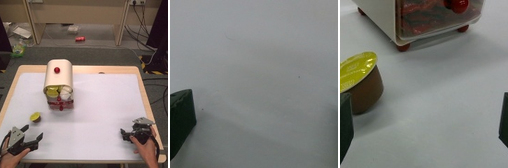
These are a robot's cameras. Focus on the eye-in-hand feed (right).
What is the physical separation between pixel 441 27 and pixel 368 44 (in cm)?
9.2

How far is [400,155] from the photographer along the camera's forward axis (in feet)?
0.458

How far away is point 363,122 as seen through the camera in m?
0.159

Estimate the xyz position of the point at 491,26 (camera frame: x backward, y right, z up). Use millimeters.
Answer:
(-299, 98, 83)

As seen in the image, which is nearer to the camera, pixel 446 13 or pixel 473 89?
pixel 473 89

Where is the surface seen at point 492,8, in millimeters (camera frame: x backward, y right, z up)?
(-351, 116, 128)

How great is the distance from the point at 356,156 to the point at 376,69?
64mm

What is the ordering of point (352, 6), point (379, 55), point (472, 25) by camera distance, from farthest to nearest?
point (352, 6) > point (472, 25) > point (379, 55)

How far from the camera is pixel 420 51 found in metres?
0.241

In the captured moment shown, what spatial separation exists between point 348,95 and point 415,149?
73 millimetres

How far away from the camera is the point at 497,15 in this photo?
330mm

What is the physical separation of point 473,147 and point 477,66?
0.103 metres

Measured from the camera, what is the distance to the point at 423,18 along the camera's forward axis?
21.2 centimetres

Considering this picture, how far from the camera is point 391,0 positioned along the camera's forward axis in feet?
0.620

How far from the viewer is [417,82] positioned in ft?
0.653

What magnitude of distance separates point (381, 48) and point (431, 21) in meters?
0.068

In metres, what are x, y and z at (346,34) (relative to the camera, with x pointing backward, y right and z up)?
(-0.265, -0.104, 0.066)

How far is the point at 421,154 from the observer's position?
14.1cm

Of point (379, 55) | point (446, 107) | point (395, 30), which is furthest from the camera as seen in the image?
point (379, 55)

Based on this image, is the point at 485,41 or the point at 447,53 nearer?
the point at 447,53

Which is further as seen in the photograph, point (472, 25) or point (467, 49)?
point (472, 25)

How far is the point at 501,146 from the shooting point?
15.1cm

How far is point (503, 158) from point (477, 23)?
21.6 centimetres
